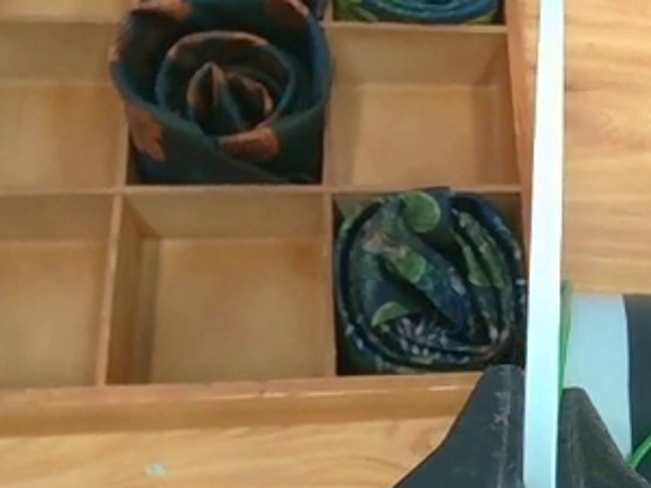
From this vantage point, how far off is pixel [450, 68], in centimetres? A rough figure will do.
47 centimetres
Pixel [64, 267] is how far from the camera, in centimetres? A rough figure will do.
45 centimetres
Tell me if pixel [285, 283] is nearer to the camera than 30 centimetres.
no
distance camera pixel [152, 339]
In centimetres, please. A rough figure will do.
43 centimetres
Where along the depth axis is pixel [40, 155], counting from the camera, in centimetres? A rough figure will do.
47 centimetres
Range to pixel [265, 278], in centimetres? A rough figure will do.
44 centimetres
